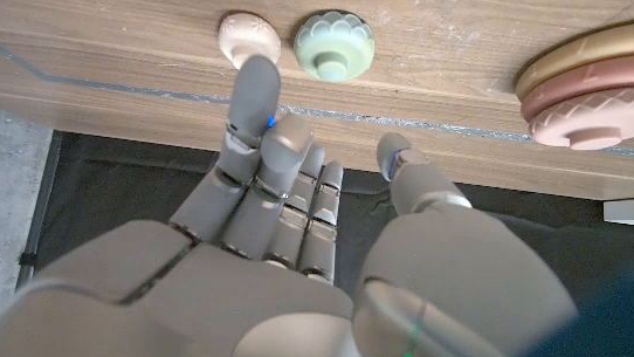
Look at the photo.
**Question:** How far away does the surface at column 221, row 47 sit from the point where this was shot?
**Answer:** About 0.215 m.

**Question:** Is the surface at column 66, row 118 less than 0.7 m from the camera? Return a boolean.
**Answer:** True

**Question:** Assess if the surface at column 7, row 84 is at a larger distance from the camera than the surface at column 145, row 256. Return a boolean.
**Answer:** True

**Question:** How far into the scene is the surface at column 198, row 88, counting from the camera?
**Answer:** Depth: 0.317 m.

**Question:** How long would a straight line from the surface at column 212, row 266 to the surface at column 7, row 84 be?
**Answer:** Estimated: 0.527 m.

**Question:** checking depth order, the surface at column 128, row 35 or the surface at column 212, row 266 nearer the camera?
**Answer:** The surface at column 212, row 266 sits closer.

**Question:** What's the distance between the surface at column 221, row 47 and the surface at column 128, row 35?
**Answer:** It comes to 0.100 m.

